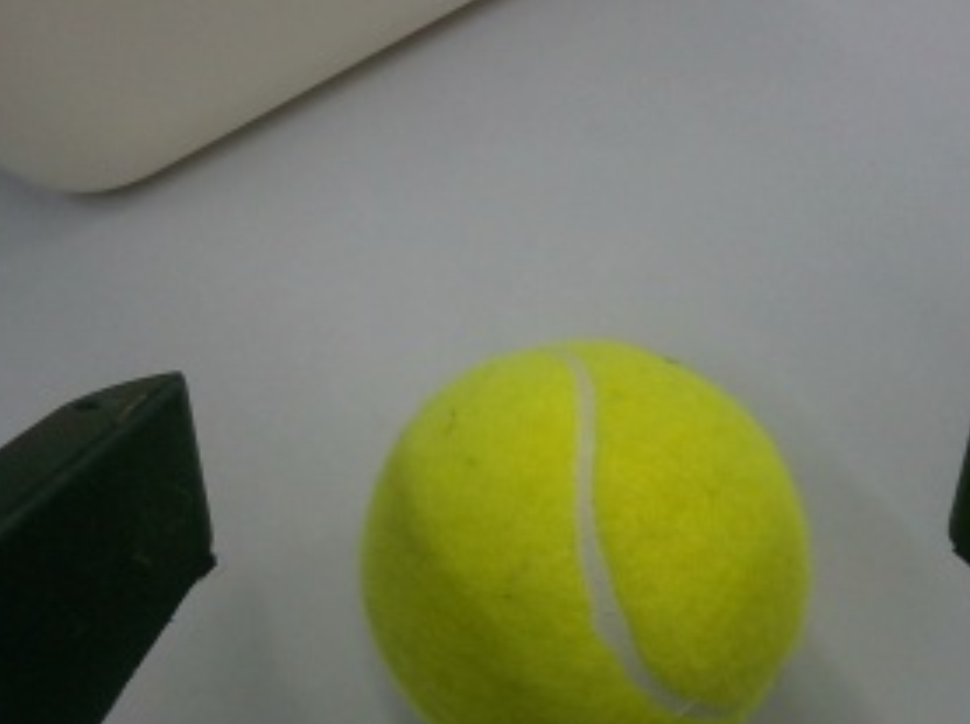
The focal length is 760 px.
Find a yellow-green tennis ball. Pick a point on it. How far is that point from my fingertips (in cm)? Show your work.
Where the fingertips would meet: at (583, 470), depth: about 11.2 cm
Yellow-green tennis ball: at (583, 571), depth: about 8.8 cm
Forward = object depth - fingertip depth = 8.8 - 11.2 = -2.4 cm
Right of the fingertips: about -0.2 cm
Down from the fingertips: about 1.0 cm
Straight-line distance = sqrt(forward^2 + right^2 + down^2) = sqrt((-2.4)^2 + (-0.2)^2 + 1.0^2) = 2.6 cm
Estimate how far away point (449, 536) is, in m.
0.09
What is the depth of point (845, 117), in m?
0.20
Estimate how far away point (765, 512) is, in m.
0.10
